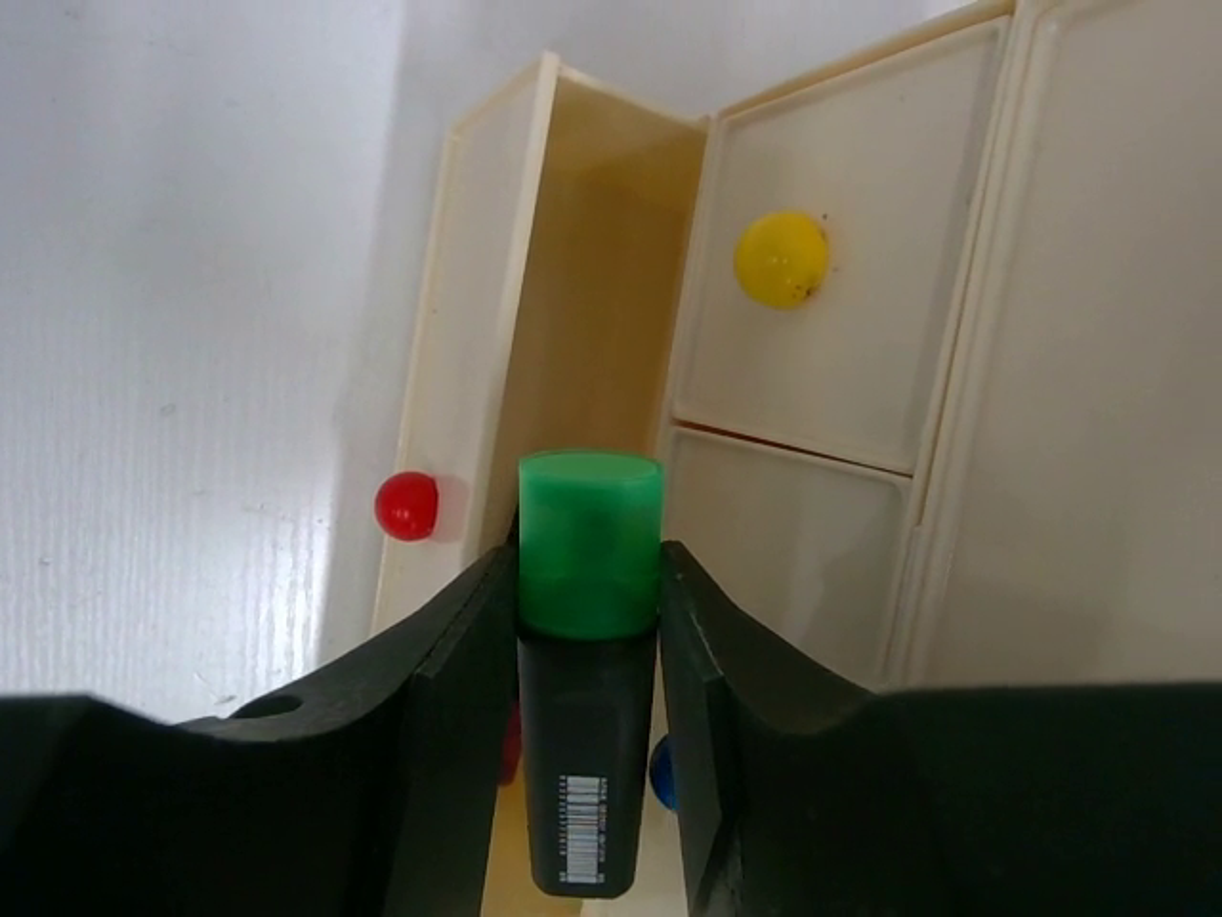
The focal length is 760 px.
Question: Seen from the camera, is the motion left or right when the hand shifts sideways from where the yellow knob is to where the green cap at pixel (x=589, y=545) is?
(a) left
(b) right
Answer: a

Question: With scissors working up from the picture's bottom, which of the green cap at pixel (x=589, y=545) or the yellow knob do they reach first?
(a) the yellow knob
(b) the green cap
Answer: b

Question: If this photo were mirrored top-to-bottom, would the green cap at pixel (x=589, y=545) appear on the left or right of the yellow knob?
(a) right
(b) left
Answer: b

